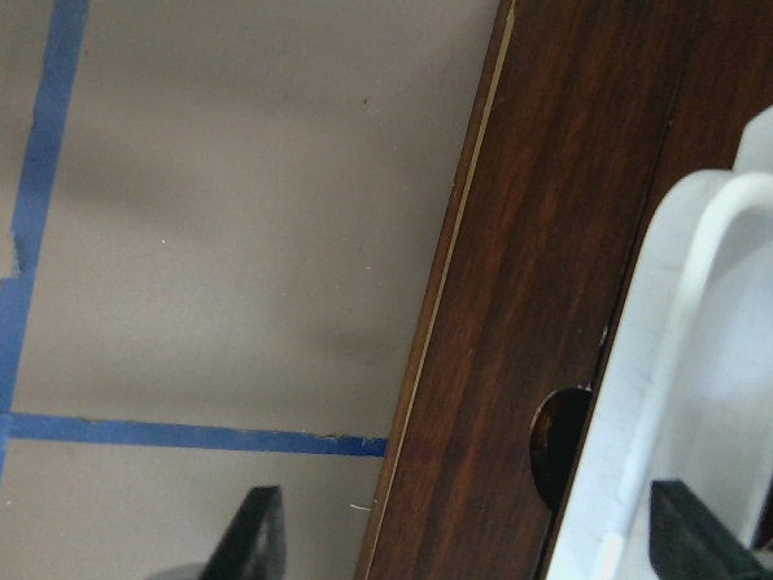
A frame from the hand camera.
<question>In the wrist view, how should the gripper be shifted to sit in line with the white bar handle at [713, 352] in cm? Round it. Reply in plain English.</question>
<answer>For a straight-on approach to the white bar handle at [713, 352], shift the end effector 5 centimeters right and 5 centimeters up.</answer>
